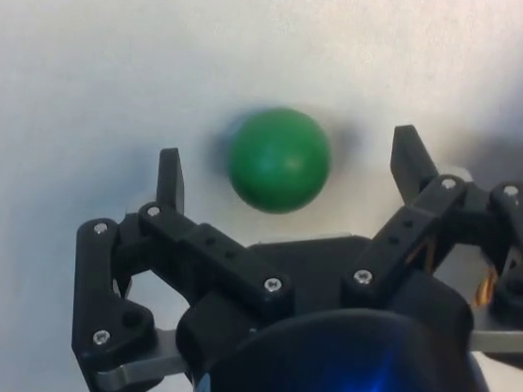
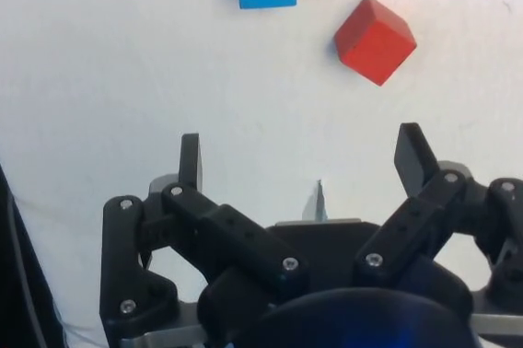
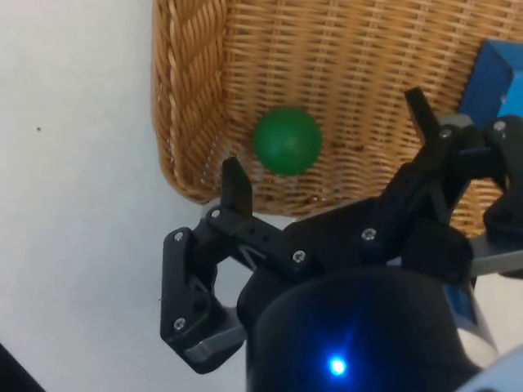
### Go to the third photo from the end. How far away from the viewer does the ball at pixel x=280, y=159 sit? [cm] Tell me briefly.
The distance between the lens and the ball at pixel x=280, y=159 is 23.3 centimetres.

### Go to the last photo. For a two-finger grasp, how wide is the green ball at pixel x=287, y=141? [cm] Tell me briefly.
To grasp the green ball at pixel x=287, y=141, the gripper must open about 4.5 centimetres.

